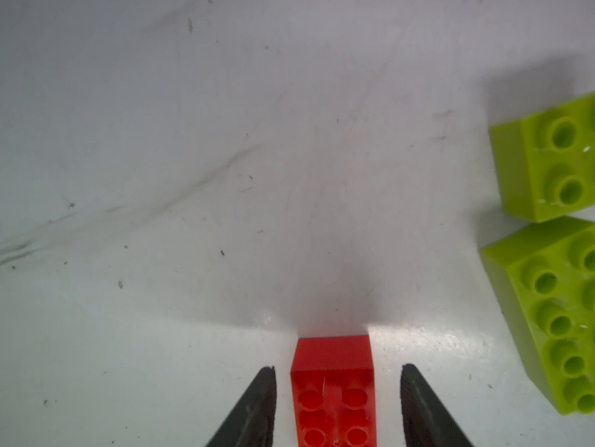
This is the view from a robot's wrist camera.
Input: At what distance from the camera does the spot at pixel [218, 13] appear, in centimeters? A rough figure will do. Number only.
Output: 9
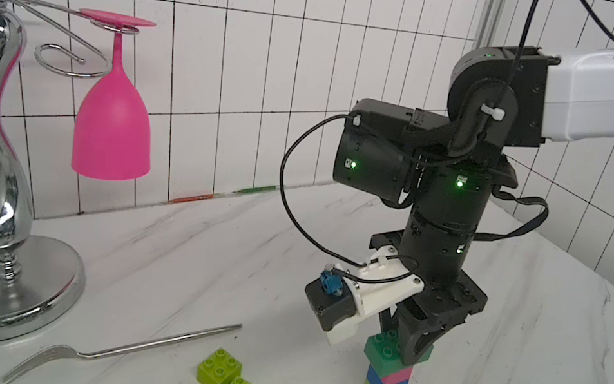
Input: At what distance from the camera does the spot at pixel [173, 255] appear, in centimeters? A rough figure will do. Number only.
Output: 60
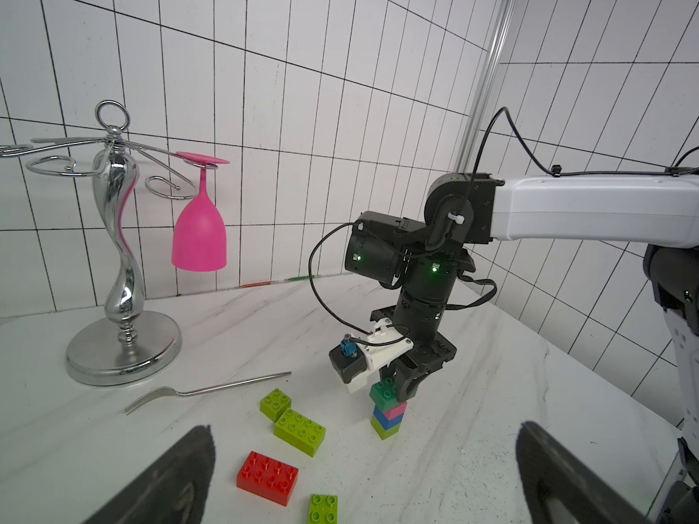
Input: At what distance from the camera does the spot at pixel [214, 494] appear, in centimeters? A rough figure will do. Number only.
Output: 34
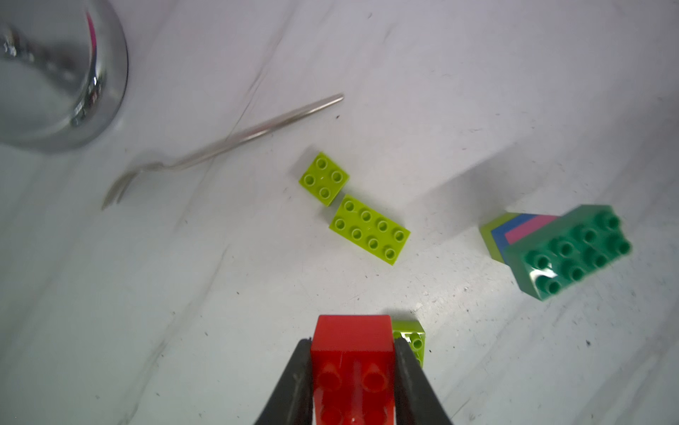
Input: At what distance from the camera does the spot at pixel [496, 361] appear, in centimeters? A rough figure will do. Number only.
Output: 22
